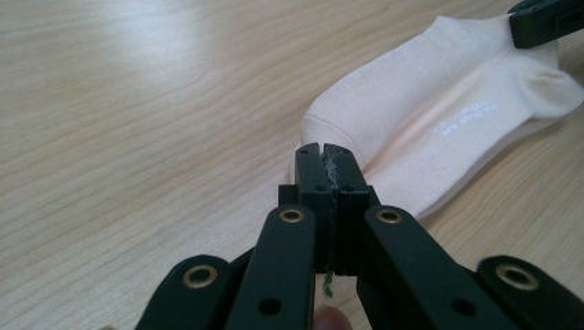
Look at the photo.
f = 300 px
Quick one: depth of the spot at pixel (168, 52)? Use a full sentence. The distance from the camera to the spot at pixel (168, 52) is 17.7 cm.
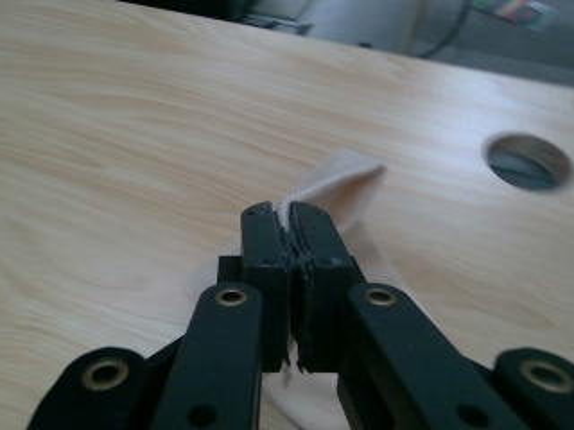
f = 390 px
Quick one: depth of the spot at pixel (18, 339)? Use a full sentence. The distance from the camera to the spot at pixel (18, 339) is 17.7 cm.
